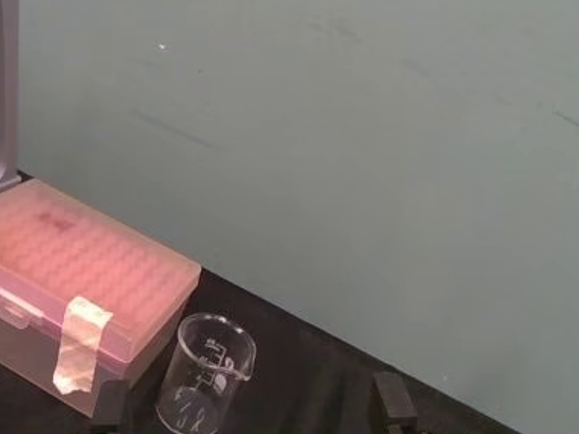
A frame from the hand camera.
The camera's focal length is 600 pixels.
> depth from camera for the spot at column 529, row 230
roughly 64.5 cm
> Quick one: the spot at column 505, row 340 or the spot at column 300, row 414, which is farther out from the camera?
the spot at column 505, row 340
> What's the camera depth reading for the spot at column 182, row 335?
roughly 28.2 cm
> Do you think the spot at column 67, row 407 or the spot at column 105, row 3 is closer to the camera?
the spot at column 67, row 407
